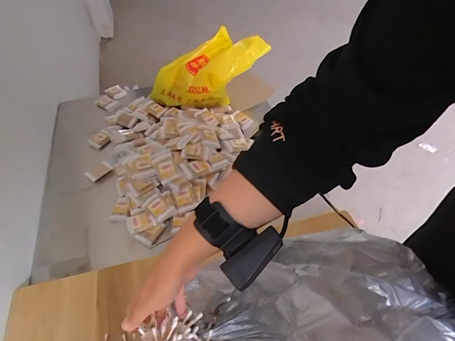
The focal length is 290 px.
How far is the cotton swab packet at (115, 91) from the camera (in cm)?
122.0
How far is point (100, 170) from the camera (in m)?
0.92
